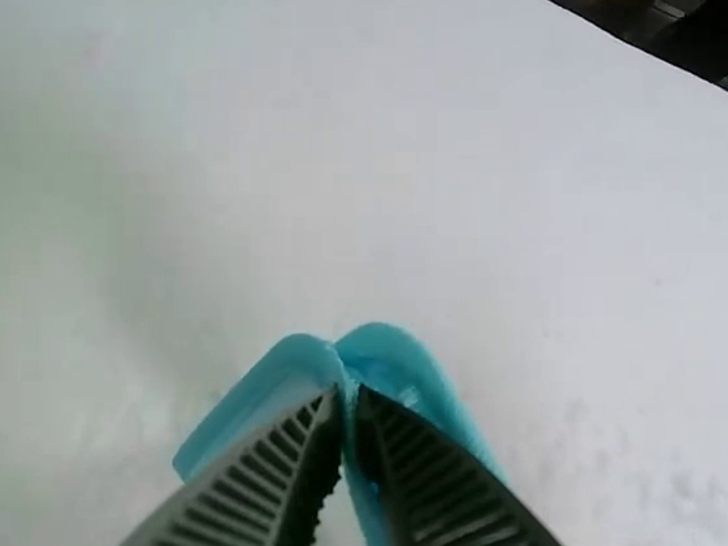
Looking at this photo, what's the depth of the spot at pixel (450, 103) in mm?
About 322 mm.
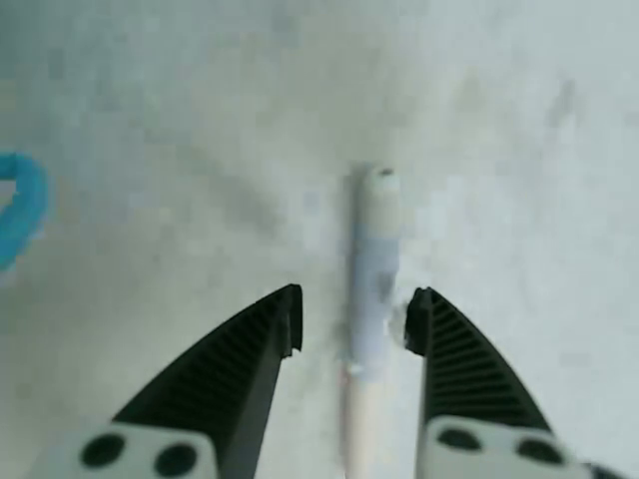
Looking at this photo, what's the depth of the spot at pixel (327, 106) in mm?
About 134 mm.
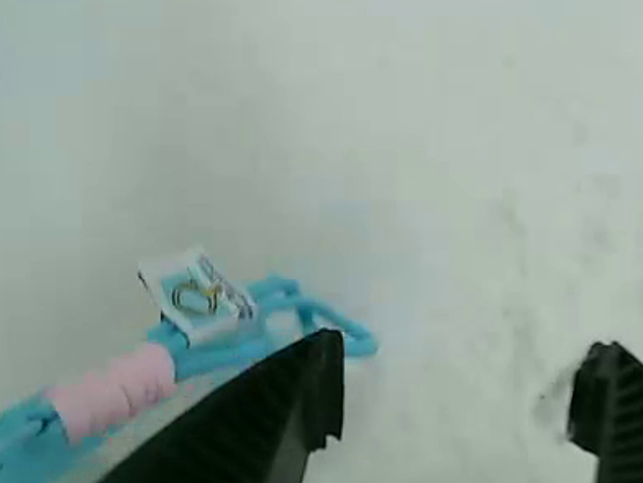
Looking at this photo, what's the depth of the spot at pixel (487, 50) in mm?
About 263 mm.
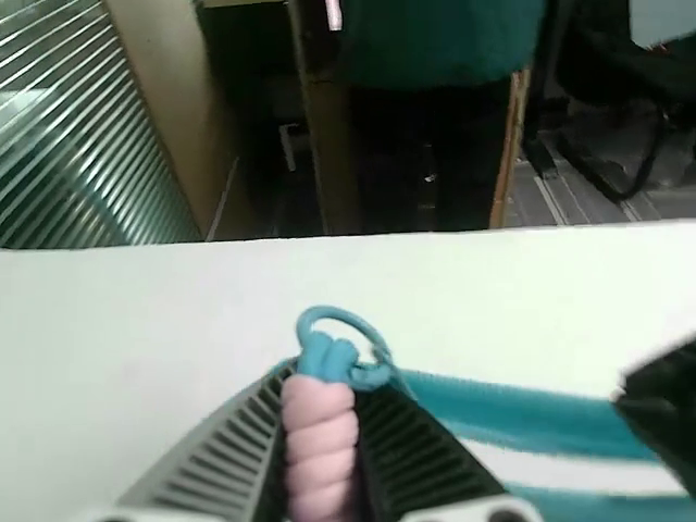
Looking at this photo, what's the depth of the spot at pixel (421, 324) in mm?
About 429 mm.
